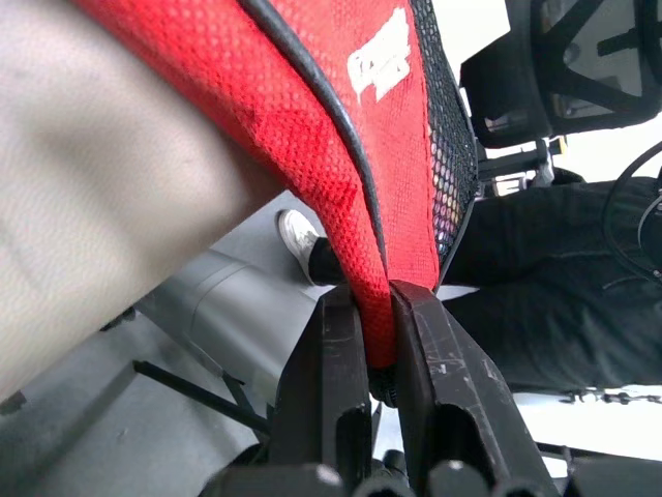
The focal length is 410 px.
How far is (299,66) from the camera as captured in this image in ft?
0.205

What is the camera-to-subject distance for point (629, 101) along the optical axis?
0.872 metres

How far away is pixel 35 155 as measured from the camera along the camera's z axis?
2.92 inches

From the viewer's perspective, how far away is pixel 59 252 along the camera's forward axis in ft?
0.258

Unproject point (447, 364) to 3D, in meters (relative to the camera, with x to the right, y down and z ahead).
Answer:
(0.019, 0.018, 0.067)

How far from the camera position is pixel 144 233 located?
87 millimetres

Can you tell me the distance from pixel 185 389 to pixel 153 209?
28.76 inches

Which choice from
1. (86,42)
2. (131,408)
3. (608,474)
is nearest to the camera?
(608,474)

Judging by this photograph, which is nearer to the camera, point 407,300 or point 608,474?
point 608,474

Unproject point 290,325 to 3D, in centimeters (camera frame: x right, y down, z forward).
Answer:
(-3.2, 5.5, 31.5)

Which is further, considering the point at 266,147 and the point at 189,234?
the point at 189,234

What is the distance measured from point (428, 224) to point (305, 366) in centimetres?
8.9

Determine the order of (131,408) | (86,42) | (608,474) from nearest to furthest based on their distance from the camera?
(608,474) → (86,42) → (131,408)

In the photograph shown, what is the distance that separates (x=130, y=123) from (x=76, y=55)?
0.047ft

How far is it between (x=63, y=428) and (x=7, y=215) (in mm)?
719

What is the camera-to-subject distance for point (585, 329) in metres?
0.600

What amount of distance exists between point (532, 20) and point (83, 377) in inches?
45.04

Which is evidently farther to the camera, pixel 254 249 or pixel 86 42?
pixel 254 249

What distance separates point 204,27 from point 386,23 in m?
0.072

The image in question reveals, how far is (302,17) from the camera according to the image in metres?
0.074

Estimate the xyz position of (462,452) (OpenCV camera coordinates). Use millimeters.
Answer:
(20, 30, 62)

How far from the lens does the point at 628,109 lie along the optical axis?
88.0 cm

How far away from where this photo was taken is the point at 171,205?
8.7cm
